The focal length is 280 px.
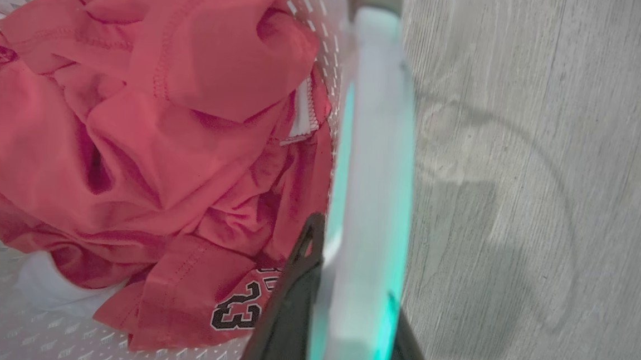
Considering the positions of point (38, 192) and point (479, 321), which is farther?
point (479, 321)

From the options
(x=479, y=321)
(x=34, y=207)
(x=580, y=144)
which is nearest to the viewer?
(x=34, y=207)

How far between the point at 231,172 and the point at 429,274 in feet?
0.584

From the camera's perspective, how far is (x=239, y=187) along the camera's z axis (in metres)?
0.181

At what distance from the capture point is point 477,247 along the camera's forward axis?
222 mm

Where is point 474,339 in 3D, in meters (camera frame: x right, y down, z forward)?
(0.133, 0.137, 0.231)

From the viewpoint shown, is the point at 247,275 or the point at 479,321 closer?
the point at 247,275

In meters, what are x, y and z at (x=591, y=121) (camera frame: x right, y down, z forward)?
(0.210, -0.046, 0.199)

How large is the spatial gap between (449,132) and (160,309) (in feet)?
0.793

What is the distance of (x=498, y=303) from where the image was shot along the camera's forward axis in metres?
0.225

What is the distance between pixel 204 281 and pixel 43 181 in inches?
4.77

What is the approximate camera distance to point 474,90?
20.7 centimetres

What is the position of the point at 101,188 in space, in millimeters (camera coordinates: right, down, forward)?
(-139, 5, 175)

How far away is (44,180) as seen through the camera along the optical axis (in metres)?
0.175

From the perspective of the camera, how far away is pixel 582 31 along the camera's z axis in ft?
0.630

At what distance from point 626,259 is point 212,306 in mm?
323

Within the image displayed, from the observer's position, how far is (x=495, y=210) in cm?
21.6

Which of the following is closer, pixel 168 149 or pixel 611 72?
pixel 168 149

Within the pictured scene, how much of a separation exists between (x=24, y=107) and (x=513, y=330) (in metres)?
0.402

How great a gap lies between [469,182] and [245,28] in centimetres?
19.3

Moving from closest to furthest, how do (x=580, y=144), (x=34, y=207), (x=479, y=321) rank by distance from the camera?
1. (x=34, y=207)
2. (x=580, y=144)
3. (x=479, y=321)

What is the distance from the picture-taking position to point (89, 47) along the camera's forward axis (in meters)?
0.159

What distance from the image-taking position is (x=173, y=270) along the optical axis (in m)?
0.182
